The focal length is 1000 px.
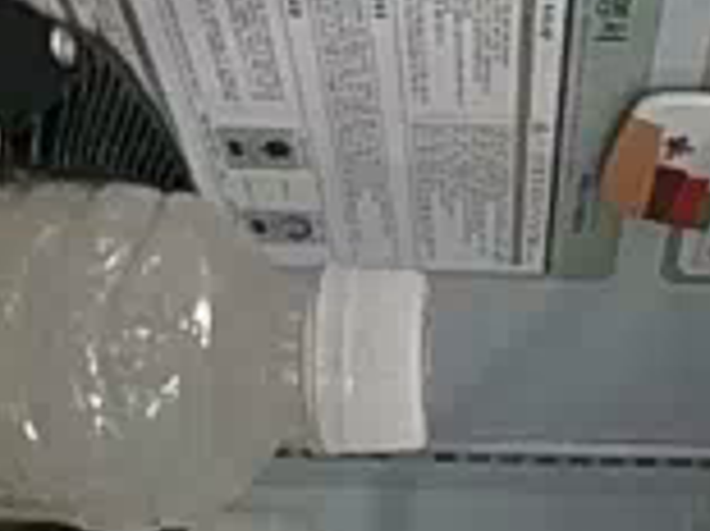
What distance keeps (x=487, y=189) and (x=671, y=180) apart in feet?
0.17

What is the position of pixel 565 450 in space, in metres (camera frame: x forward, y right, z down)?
(0.401, 0.088, 0.077)

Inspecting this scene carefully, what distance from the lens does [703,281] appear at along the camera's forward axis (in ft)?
0.98

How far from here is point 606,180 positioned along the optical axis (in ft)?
0.85

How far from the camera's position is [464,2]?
8.95 inches

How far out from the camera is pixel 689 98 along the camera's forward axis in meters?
0.23

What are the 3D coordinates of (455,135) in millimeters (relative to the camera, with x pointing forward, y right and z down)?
(263, 27, -34)

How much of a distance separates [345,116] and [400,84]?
19mm

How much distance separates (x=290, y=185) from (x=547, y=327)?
10.3 centimetres

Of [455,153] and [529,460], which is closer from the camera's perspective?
[455,153]

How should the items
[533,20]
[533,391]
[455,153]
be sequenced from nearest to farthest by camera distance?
1. [533,20]
2. [455,153]
3. [533,391]

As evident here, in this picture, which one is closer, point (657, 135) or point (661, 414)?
point (657, 135)

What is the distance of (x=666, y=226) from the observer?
0.28 meters

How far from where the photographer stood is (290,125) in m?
0.27

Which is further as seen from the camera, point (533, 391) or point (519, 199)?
point (533, 391)

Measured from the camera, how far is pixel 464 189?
0.916 ft

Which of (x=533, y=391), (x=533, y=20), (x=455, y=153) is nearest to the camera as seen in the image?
(x=533, y=20)

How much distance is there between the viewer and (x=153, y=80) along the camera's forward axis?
0.26 m

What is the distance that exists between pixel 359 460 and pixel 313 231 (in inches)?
6.13

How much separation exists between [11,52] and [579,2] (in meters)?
0.13

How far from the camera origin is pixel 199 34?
24.6 cm

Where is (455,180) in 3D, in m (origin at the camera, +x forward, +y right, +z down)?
(0.277, 0.029, -0.023)

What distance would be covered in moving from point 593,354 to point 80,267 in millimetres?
231
